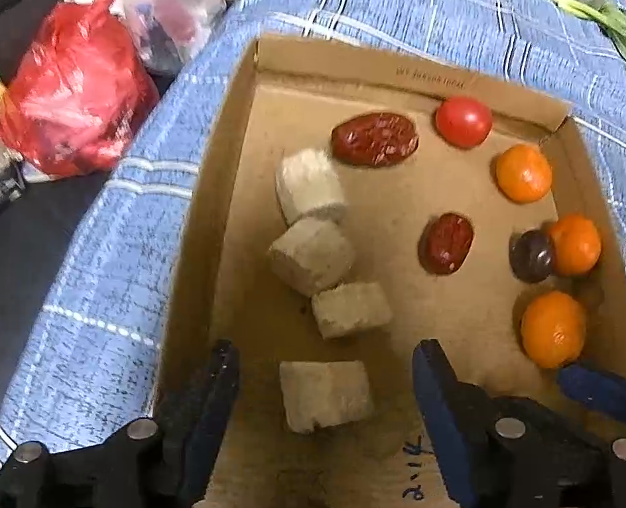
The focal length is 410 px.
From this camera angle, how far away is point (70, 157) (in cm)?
50.9

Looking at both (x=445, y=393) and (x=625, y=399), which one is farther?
(x=625, y=399)

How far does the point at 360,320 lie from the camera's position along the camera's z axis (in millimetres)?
148

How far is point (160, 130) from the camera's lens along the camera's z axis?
208mm

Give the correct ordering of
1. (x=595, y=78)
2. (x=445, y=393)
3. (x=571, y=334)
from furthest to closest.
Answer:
(x=595, y=78) > (x=571, y=334) > (x=445, y=393)

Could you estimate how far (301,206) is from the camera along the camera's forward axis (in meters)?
0.166

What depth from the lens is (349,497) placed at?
0.459ft

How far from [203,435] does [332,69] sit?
7.66 inches

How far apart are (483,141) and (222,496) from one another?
0.225m

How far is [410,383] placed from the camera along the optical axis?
0.535 feet

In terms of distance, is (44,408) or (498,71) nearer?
(44,408)

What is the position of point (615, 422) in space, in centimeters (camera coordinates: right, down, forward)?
(14.9, 8.6, 14.8)

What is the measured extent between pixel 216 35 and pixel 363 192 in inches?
6.70

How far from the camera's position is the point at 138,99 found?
52.8cm

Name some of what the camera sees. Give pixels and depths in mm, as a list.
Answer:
- cardboard box (223, 167): 177 mm
- tan block (324, 393): 128 mm

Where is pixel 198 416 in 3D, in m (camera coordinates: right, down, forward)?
(-0.026, 0.037, 0.086)

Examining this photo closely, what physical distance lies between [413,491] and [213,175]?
0.509ft

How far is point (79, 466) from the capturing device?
0.222 feet
